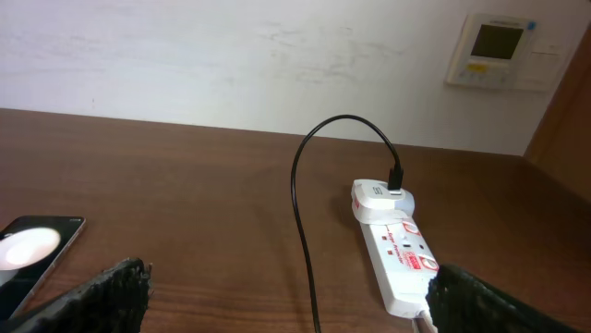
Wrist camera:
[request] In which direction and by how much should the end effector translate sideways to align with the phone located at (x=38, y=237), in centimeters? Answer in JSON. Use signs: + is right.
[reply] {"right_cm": -26.4}
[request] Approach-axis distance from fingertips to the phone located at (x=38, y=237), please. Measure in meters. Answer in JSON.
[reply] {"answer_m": 0.175}
